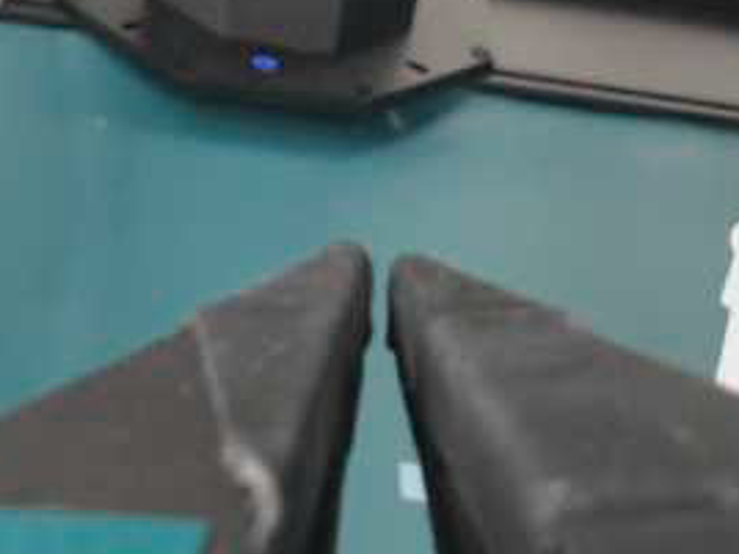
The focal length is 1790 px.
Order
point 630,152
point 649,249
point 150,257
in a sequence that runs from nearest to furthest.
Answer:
point 150,257
point 649,249
point 630,152

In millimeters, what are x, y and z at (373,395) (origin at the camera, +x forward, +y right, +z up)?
(630, 1, -42)

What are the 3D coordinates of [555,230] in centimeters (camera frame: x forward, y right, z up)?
(74.5, 7.7, 2.0)

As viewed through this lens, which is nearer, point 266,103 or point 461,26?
point 266,103

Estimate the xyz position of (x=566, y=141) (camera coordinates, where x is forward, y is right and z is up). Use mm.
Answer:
(813, 90, 61)

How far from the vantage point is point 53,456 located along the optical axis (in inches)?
3.84

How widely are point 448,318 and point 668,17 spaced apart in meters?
0.84

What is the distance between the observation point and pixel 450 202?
750 mm

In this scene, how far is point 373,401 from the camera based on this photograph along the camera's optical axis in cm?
62.7

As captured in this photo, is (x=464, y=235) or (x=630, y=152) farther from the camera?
(x=630, y=152)

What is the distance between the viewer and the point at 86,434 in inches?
4.00

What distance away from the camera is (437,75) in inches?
31.39

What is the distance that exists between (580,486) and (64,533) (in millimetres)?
27

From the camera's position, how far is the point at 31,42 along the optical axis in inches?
31.64

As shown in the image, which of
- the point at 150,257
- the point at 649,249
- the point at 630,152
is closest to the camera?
the point at 150,257

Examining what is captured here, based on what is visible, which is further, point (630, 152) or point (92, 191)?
point (630, 152)

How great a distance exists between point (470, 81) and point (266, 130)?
110 mm

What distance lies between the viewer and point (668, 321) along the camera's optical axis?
0.70 metres

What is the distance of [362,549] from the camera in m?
0.56

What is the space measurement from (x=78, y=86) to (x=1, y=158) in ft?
0.23

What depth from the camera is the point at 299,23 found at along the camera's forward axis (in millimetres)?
781

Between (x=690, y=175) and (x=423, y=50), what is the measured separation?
0.437 ft

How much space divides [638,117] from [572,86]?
0.03 m
